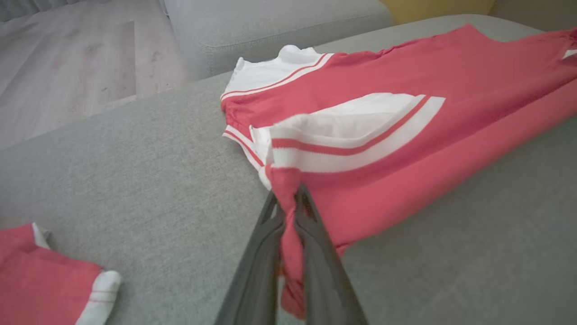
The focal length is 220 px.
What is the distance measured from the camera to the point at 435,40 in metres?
0.309

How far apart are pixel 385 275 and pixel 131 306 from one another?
0.154 meters

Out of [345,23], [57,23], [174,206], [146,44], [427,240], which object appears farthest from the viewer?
[57,23]

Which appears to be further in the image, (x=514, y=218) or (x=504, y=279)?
(x=514, y=218)

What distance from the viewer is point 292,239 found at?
7.8 cm

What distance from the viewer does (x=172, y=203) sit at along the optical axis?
0.551 feet

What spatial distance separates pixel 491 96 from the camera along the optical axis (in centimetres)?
18.8

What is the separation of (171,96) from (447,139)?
30.6cm

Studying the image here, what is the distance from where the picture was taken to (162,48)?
1.269 m

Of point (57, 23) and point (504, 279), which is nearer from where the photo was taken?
point (504, 279)

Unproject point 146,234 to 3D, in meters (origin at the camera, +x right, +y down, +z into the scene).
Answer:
(-0.101, 0.044, 0.154)

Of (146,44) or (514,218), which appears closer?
(514,218)

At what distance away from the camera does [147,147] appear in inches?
8.28

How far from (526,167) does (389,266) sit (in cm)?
15.8

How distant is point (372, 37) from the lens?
361 mm

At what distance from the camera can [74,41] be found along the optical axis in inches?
57.46

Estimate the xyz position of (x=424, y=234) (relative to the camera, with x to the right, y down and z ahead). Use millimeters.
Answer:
(92, 42, 147)

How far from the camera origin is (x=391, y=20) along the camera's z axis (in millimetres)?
608

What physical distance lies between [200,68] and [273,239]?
54.0 cm

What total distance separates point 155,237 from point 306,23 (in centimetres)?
55.1

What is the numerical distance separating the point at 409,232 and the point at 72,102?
1.402 m

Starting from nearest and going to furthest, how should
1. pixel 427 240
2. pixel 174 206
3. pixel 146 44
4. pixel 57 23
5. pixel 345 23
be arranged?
pixel 427 240 < pixel 174 206 < pixel 345 23 < pixel 146 44 < pixel 57 23

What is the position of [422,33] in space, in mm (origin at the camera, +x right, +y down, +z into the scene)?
(231, -239, 369)
